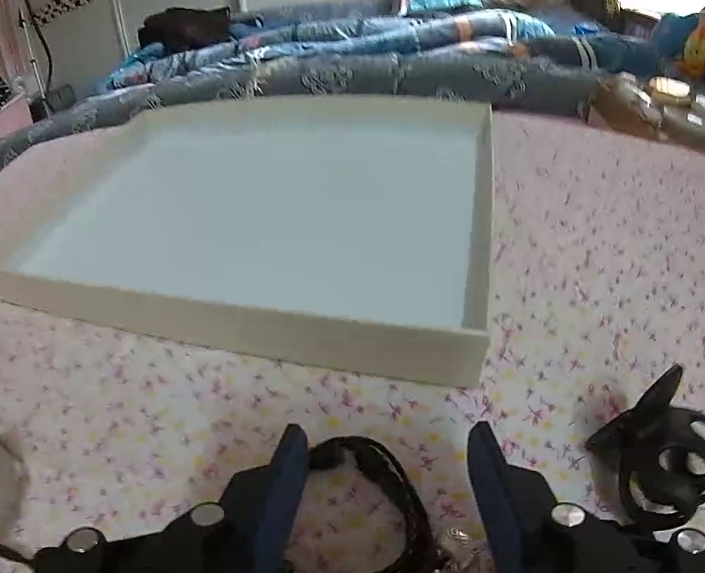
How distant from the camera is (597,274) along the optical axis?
0.686 ft

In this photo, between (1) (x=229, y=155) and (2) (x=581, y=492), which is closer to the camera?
(2) (x=581, y=492)

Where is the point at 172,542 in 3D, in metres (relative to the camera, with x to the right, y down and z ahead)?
(-0.035, 0.046, 0.066)

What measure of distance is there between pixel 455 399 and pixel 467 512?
0.047 m

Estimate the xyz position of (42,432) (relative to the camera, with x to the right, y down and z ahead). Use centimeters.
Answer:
(-15.0, 6.5, 16.1)

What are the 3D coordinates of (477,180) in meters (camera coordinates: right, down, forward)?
(0.083, -0.073, 0.281)

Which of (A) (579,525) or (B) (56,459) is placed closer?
(A) (579,525)

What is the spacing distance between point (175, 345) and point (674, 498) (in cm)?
21.2

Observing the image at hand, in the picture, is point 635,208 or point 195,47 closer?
point 635,208

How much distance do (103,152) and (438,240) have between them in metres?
0.341

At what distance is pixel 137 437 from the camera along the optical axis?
0.159 metres

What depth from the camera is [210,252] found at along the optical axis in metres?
0.244

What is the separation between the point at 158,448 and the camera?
0.511 feet

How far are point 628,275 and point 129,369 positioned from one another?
26.4 centimetres

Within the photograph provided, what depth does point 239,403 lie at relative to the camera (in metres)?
0.169

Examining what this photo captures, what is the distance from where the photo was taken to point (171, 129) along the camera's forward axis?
1.185ft

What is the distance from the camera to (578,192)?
0.270m

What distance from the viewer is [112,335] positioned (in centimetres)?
20.4

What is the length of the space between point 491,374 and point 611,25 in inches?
76.57

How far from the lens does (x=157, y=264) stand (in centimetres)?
24.2

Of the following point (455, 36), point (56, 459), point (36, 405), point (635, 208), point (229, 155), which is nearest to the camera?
point (56, 459)

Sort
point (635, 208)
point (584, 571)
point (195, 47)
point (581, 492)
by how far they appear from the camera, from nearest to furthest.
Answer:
point (584, 571)
point (581, 492)
point (635, 208)
point (195, 47)

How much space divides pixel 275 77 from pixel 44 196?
44.6 centimetres
